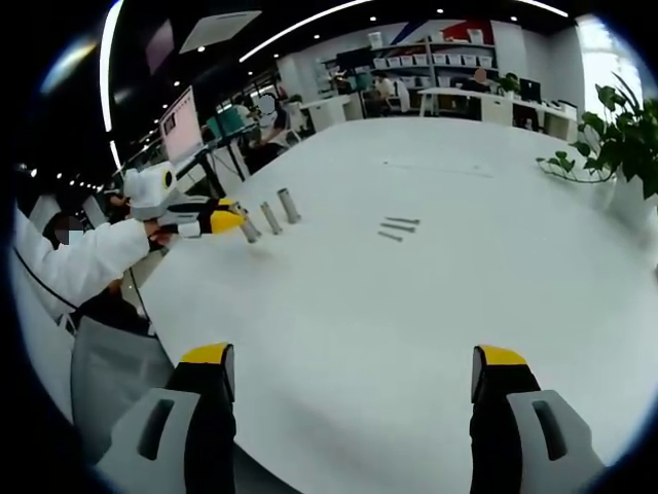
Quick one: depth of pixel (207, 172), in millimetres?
742 mm.
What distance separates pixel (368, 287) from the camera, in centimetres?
25.0 cm.
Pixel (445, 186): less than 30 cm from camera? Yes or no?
No.
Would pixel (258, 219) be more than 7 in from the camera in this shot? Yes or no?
Yes.
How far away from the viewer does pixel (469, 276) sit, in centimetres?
22.3 cm.
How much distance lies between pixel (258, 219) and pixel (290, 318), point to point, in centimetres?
26.9 cm.
